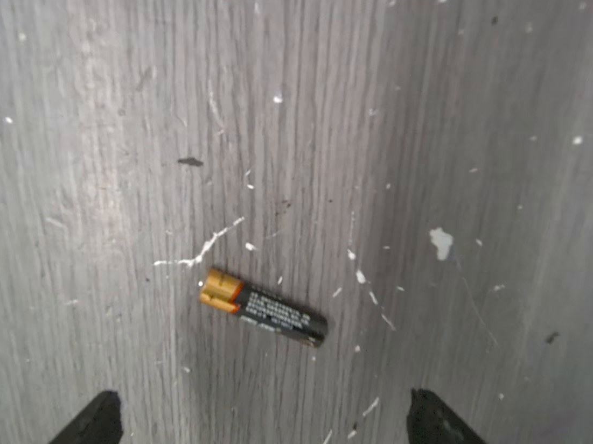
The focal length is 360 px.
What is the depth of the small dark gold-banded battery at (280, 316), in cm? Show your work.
Actual size ≈ 4.4 cm
Edge pixels: (204, 283), (325, 336)
Apparent size = sqrt((325 - 204)^2 + (336 - 283)^2) = 132 px
Depth = focal length * actual size / apparent size = 360 * 4.4 / 132 = 12.0 cm
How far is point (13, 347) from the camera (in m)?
0.124
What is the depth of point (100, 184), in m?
0.110
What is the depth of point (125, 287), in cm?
12.0
